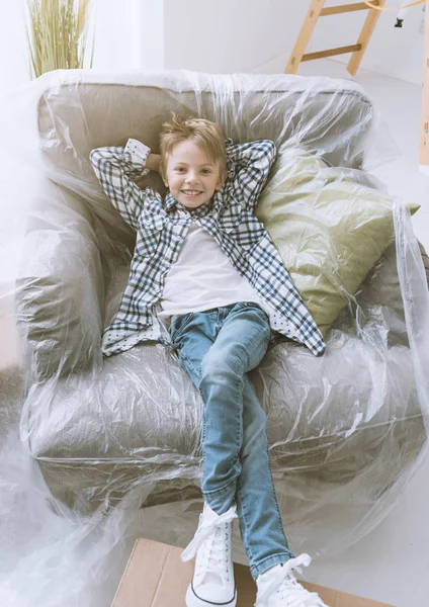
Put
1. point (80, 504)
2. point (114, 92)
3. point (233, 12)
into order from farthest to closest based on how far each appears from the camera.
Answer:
1. point (233, 12)
2. point (114, 92)
3. point (80, 504)

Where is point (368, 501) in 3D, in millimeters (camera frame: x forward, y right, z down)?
(1294, 312, 400)

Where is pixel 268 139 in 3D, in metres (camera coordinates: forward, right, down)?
(1.52, 0.13, -0.39)

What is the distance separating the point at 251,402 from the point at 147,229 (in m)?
0.47

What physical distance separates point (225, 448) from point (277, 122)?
795 millimetres

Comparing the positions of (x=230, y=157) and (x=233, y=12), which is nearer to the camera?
(x=230, y=157)

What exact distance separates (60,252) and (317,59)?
2352mm

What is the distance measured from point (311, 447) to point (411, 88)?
2450 mm

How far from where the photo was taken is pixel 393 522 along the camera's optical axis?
1.42m

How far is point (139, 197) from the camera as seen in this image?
144 cm

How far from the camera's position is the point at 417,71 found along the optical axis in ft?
10.3

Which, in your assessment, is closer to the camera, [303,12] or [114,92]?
[114,92]

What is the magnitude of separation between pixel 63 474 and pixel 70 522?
162 millimetres

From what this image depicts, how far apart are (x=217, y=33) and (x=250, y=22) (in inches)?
11.4

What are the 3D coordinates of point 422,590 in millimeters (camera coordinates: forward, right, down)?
(1304, 424, 584)

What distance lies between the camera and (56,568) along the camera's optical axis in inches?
48.6

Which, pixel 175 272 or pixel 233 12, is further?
pixel 233 12

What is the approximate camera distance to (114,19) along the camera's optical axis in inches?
88.2

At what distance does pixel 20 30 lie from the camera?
200cm

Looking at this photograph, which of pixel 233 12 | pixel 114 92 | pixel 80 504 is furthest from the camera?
pixel 233 12

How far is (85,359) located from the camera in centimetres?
122

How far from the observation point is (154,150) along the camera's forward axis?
58.9 inches

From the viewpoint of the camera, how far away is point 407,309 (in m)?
1.24
